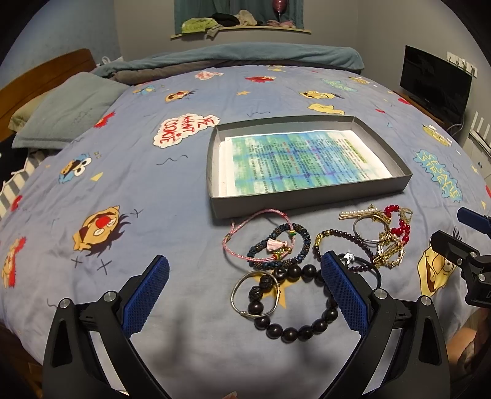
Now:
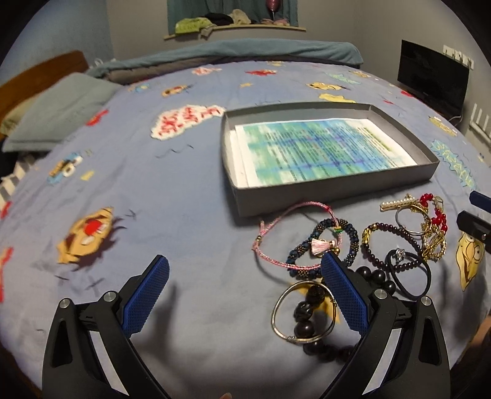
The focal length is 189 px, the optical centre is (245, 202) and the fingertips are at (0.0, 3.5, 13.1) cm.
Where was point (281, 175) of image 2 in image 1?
[255, 185]
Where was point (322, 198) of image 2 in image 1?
[284, 206]
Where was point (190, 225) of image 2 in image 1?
[179, 223]
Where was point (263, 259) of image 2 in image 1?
[228, 252]
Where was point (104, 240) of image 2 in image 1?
[112, 232]
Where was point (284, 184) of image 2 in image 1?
[252, 194]
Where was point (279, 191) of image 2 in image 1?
[247, 200]
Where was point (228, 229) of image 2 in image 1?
[206, 227]
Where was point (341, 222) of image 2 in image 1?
[297, 227]
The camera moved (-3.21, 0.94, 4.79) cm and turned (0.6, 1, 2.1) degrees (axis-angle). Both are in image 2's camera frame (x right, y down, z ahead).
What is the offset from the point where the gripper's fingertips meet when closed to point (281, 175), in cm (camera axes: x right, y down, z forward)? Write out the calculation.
Same point in image 1: (255, 185)
Lens distortion: small
Without the rotation = (255, 185) rotated by (-0.6, -1, -2.1) degrees = (251, 187)
Shift in x = 251 − 281 = -30 px
Pixels from centre = 251 − 245 = 6 px
Depth = (focal length × move right − pixels from centre × move ahead) / shift = (189 × (-3.21) − 6 × 4.79) / (-30) = (-606.69 − 28.74) / (-30) = -635.43 / (-30) = 21.2 cm
Right of the camera ≈ 4.2 cm
Down from the camera ≈ -3.2 cm
From the fingertips = (right, down, depth) − fingertips = (4.2, -3.2, 21.2) − (0.0, 3.5, 13.1) = (4.2, -6.7, 8.1) cm
Is that point where the fingertips would close? no
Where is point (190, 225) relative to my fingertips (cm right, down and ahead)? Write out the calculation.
Same point in image 1: (179, 223)
Lens distortion: too large to triangulate
Depth by eye ≈ 17.5 cm
Right of the camera ≈ -5.3 cm
Down from the camera ≈ 2.2 cm
From the fingertips = (right, down, depth) − fingertips = (-5.3, 2.2, 17.5) − (0.0, 3.5, 13.1) = (-5.3, -1.3, 4.4) cm
Is that point where the fingertips would close? no
